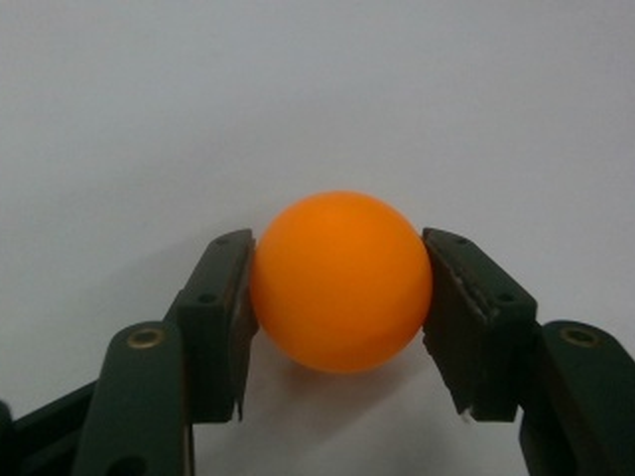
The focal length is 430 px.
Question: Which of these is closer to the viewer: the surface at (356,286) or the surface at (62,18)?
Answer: The surface at (356,286).

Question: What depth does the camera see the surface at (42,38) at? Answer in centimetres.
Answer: Approx. 16.4 centimeters.

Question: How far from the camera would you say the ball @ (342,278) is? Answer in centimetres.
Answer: Approx. 7.8 centimeters.

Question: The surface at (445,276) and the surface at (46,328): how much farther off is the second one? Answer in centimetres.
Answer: Approx. 2.5 centimeters.

